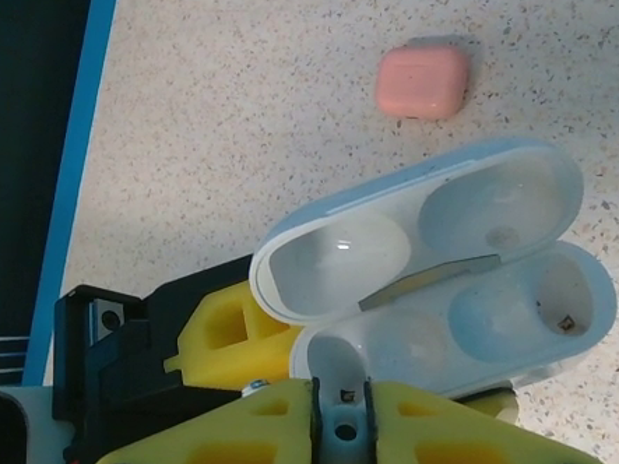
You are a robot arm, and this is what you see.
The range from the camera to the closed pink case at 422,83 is 320 mm.
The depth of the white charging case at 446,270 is 98 mm.
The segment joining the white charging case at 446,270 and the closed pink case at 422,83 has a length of 246 mm.
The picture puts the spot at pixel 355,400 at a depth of 100 mm.
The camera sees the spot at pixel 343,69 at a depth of 387 mm.
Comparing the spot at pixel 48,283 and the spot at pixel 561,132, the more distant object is the spot at pixel 48,283.
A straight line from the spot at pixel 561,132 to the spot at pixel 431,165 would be 229 mm long.
